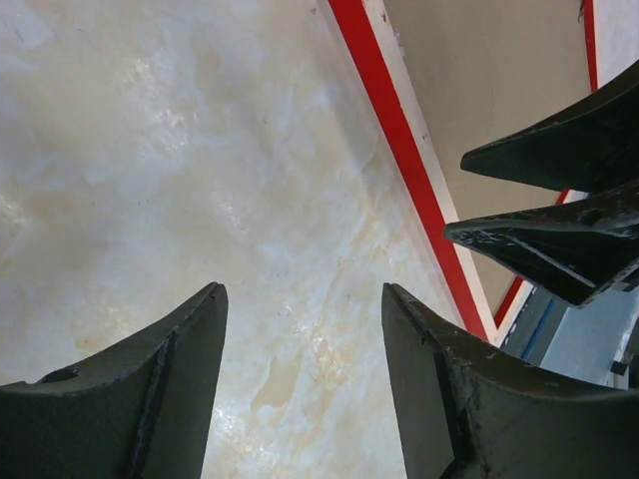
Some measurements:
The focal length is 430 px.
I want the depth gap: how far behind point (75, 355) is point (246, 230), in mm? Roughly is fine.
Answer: roughly 47mm
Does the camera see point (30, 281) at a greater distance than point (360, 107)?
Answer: no
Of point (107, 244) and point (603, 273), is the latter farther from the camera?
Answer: yes
